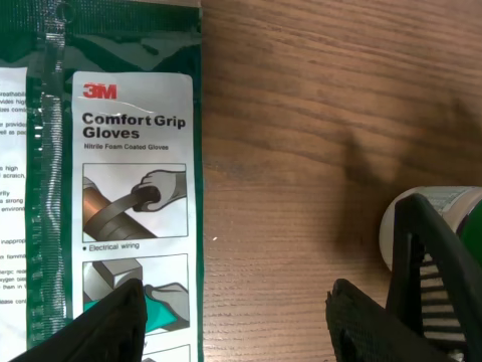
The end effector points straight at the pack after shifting 85 millimeters to the left and 6 millimeters up.
